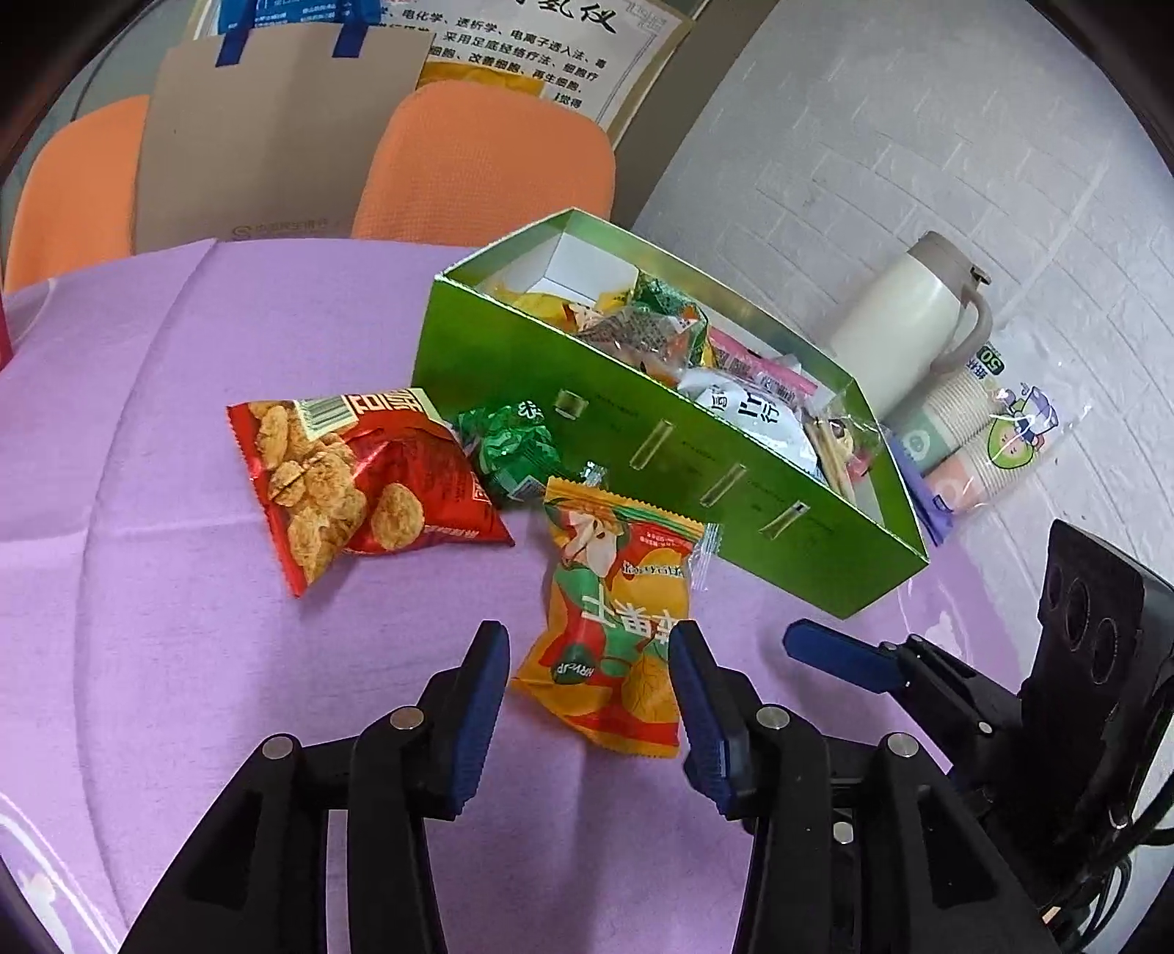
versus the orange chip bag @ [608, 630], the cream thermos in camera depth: farther
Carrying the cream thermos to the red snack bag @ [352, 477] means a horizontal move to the left in the frame.
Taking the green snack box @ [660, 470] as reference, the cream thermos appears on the right side in the photo.
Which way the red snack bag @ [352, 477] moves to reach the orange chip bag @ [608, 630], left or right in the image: right.
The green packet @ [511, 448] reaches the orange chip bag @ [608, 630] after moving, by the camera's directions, 3.4 cm to the right, 6.2 cm down and 1.1 cm back.
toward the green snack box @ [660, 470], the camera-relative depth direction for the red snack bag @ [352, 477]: farther
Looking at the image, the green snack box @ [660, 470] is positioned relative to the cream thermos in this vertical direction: down.
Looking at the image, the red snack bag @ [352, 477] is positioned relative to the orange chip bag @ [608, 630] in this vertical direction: up.
